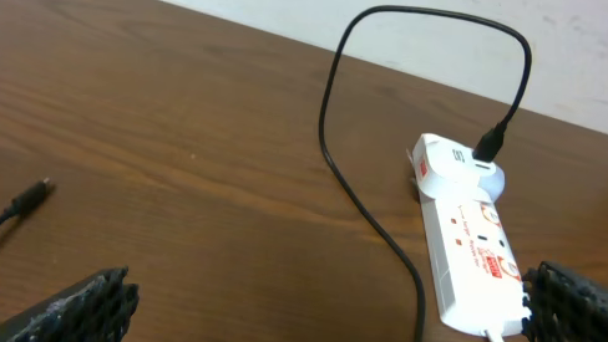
**Question:** Report the depth value at the socket at x=472, y=254.
(a) 3.9 cm
(b) 14.7 cm
(c) 7.6 cm
(d) 28.6 cm
**Answer:** d

**Question:** Give me the difference in range between the point at x=157, y=124 and the point at x=122, y=164, the first being farther.
(a) 4.7 cm
(b) 2.8 cm
**Answer:** a

**Question:** Which is further into the scene, the point at x=401, y=259 or the point at x=339, y=65?
(a) the point at x=339, y=65
(b) the point at x=401, y=259
**Answer:** a

**Question:** If I'm looking through this camera, how far away is the point at x=92, y=175?
(a) 29.6 cm
(b) 63.8 cm
**Answer:** a

**Question:** Could you estimate how far the point at x=172, y=141 is from the camera?
(a) 34.5 cm
(b) 75.9 cm
**Answer:** a

**Question:** Please report the distance between the lens and the point at x=596, y=46.
(a) 24.7 cm
(b) 16.7 cm
(c) 54.0 cm
(d) 36.5 cm
**Answer:** c

